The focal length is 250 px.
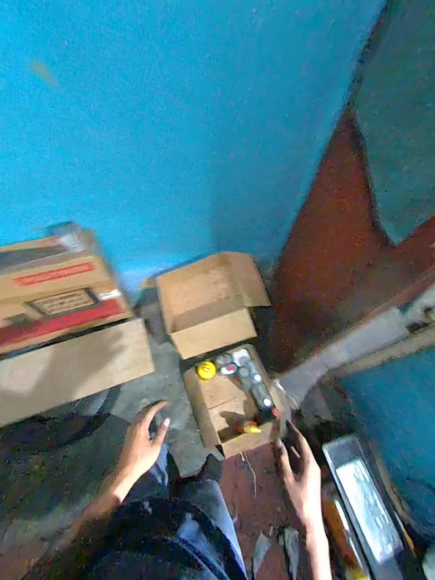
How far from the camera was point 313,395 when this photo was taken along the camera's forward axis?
1.423 meters

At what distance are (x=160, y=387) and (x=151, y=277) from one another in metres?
0.617

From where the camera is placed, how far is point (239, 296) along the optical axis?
141.4 centimetres

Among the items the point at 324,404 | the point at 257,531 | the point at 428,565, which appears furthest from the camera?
the point at 324,404

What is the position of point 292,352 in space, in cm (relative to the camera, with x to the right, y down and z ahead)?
(38.9, 32.4, 129.2)

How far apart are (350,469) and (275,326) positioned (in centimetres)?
65.9

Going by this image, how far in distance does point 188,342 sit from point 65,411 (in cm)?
64.6

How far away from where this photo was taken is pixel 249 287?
4.572 ft

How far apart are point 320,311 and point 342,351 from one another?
0.774ft

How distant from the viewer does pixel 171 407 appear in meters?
1.406

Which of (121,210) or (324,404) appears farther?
(324,404)

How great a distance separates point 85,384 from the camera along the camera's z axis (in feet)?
4.234

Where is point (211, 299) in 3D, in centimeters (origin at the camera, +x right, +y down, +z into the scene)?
(-3.5, 5.6, 145.0)

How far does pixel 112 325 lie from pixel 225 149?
1.102 m

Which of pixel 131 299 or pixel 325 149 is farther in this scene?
pixel 131 299

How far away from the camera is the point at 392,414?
1030 millimetres

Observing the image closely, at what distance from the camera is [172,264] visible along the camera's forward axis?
1410 millimetres

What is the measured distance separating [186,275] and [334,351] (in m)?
0.899

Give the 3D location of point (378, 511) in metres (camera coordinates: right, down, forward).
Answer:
(0.564, 0.775, 0.873)

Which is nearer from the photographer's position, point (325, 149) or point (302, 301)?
point (325, 149)

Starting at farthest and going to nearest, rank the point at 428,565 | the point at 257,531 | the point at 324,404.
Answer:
the point at 324,404 → the point at 257,531 → the point at 428,565

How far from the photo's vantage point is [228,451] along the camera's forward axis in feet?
4.214

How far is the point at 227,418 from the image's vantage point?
4.526ft
